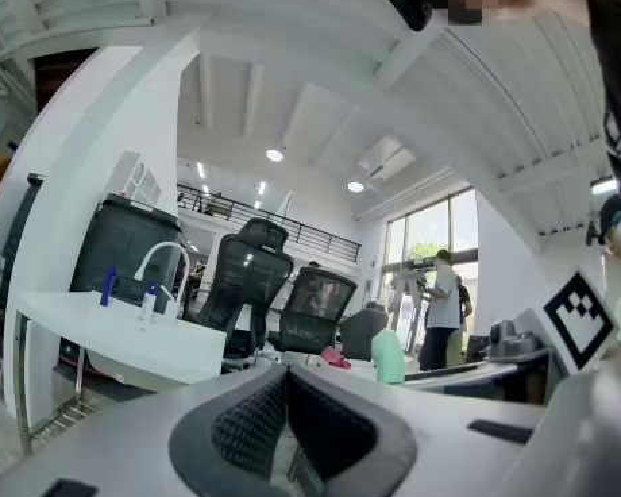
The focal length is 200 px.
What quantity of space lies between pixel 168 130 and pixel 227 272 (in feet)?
9.647

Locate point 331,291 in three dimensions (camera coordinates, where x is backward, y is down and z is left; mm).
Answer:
(-1430, 301, -151)

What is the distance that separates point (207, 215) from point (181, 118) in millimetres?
3264

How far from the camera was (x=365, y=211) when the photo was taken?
7201 millimetres

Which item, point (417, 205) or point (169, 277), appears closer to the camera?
point (169, 277)

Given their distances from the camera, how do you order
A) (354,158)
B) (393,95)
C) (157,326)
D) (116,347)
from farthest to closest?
(354,158) > (393,95) > (157,326) > (116,347)

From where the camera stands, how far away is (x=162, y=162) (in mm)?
2636

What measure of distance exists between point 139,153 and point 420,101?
9.680 ft

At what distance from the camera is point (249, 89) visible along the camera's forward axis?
4478 millimetres

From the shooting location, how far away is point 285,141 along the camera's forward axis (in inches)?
230.59

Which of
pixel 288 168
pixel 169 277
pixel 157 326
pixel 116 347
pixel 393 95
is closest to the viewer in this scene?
pixel 116 347

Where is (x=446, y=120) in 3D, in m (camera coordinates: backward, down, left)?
(-1.527, -1.137, -1.218)

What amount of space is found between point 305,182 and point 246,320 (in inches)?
251.03

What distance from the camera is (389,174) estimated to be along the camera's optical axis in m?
5.931

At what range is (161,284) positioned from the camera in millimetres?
976

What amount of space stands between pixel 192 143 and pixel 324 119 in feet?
13.731

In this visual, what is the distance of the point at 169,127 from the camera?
2.496 meters

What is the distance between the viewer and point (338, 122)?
16.390 ft

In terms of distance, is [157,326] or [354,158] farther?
[354,158]

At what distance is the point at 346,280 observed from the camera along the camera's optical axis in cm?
144.5

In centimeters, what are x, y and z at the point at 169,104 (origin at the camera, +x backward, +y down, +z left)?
(-226.1, -218.2, 198.7)

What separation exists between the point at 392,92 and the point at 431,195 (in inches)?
188.07

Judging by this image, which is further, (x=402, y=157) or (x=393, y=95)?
(x=402, y=157)
